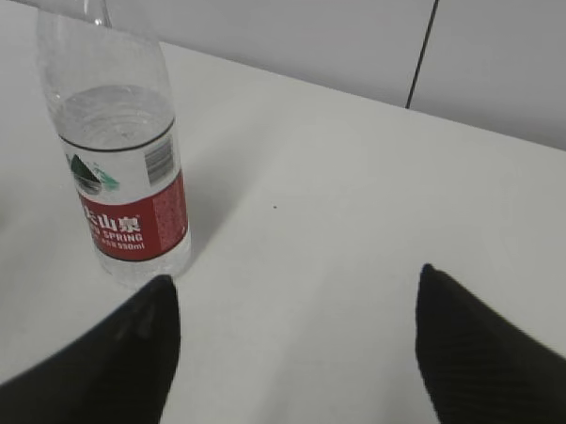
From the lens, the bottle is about 9.8 inches away.
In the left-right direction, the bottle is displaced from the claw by 3.6 inches to the left.
